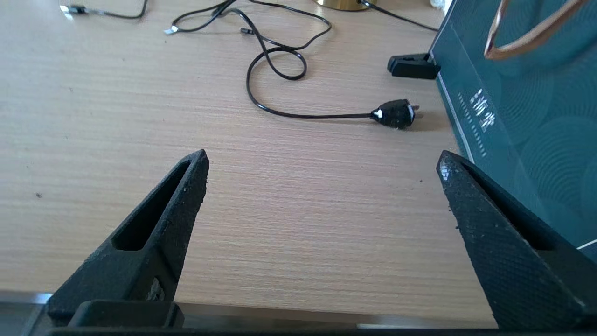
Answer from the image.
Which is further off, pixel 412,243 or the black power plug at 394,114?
the black power plug at 394,114
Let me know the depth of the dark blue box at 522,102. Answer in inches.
10.2 in
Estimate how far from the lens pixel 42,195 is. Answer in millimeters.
261 mm
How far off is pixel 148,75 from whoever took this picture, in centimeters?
35.8 cm
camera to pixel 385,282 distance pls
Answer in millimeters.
248 mm
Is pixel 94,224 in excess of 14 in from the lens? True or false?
false
